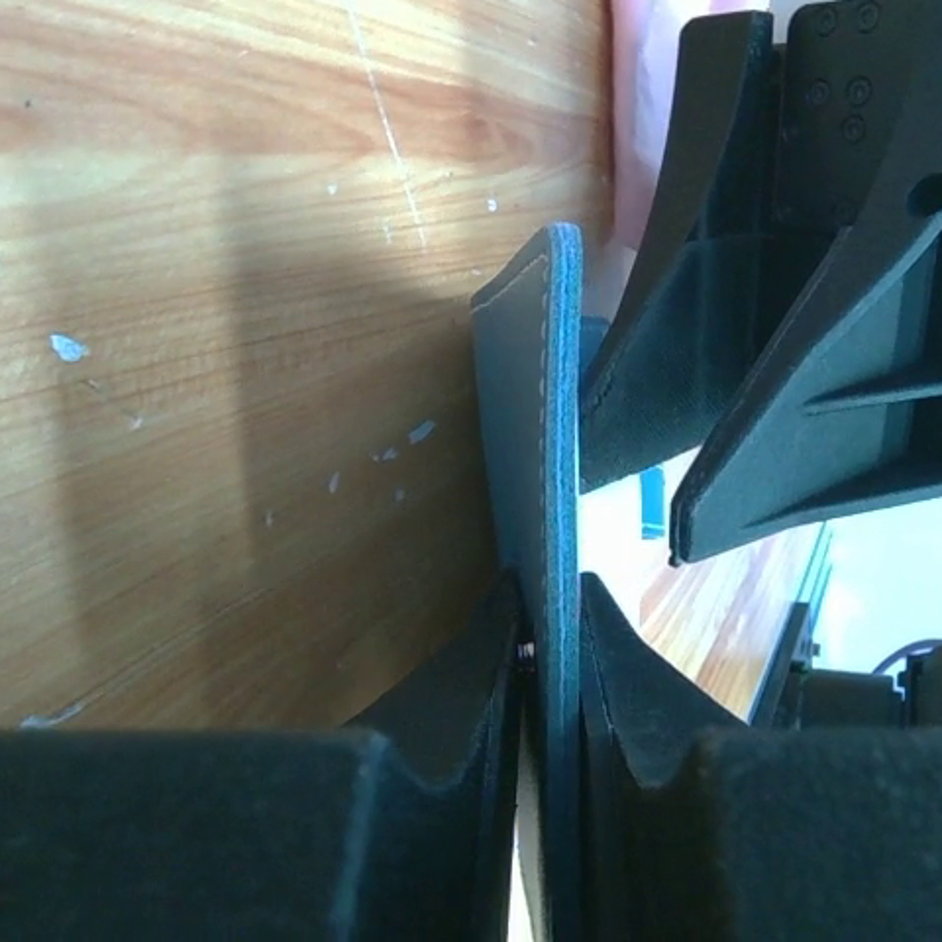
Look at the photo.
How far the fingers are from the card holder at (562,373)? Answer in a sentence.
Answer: The Euclidean distance from the gripper fingertips to the card holder at (562,373) is 2.5 in.
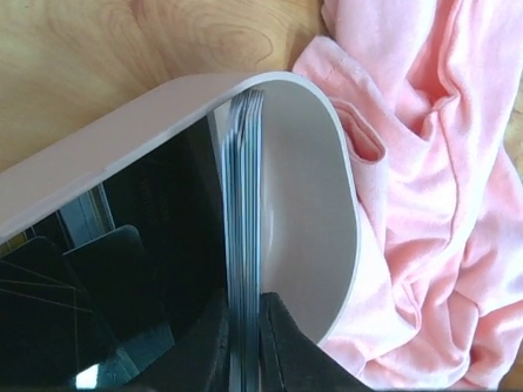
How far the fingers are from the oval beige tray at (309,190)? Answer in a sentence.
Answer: The Euclidean distance from the gripper fingertips to the oval beige tray at (309,190) is 2.0 in.
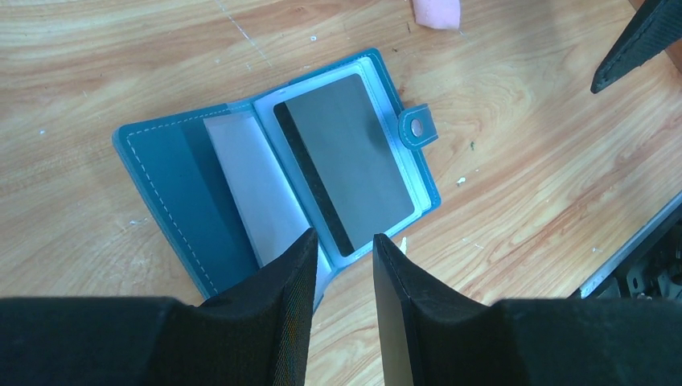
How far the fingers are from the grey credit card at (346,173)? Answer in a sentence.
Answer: The Euclidean distance from the gripper fingertips to the grey credit card at (346,173) is 1.8 in.
